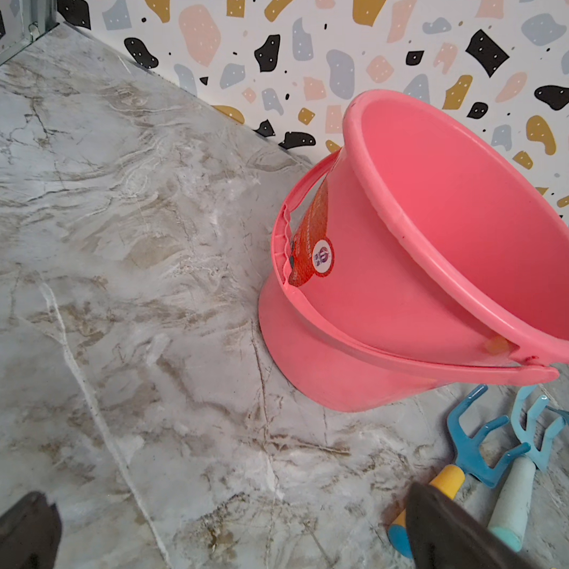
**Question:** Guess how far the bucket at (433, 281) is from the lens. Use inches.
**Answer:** Its depth is about 7.0 in.

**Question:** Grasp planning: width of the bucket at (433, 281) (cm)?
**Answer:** Around 20.9 cm, I'd say.

